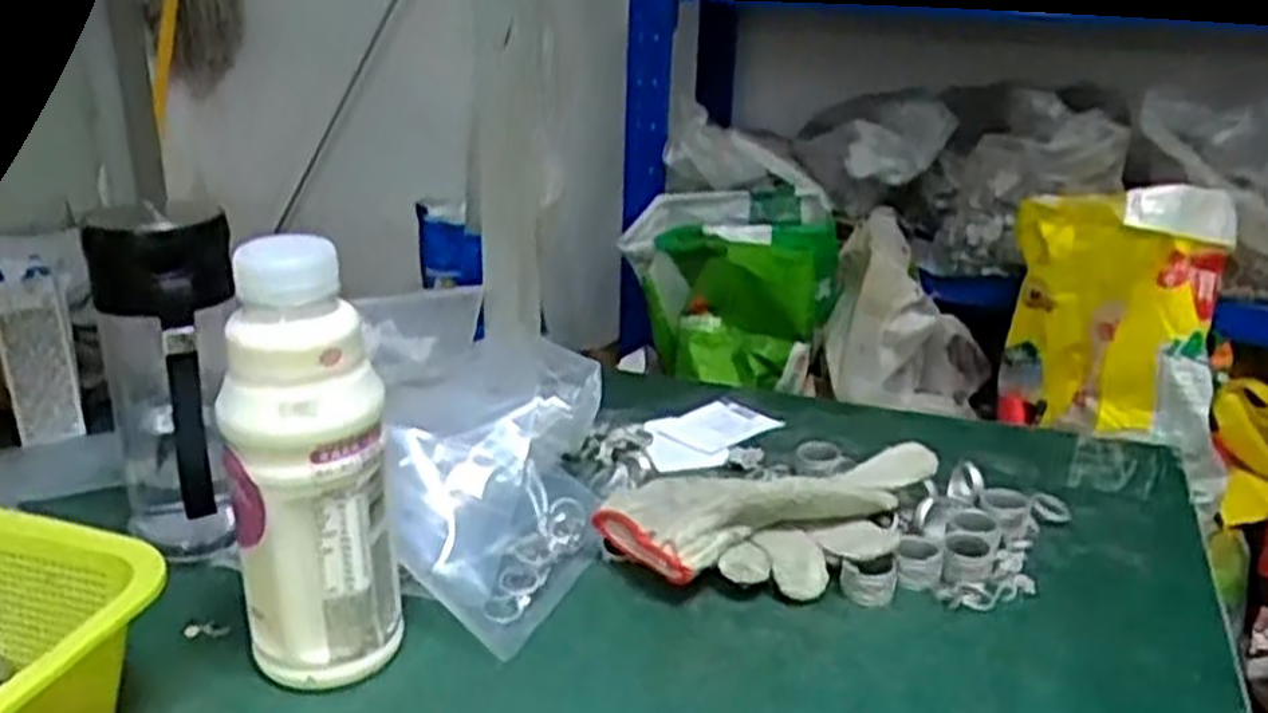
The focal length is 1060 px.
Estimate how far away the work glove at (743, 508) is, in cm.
57.7
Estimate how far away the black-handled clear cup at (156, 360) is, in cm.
53.3
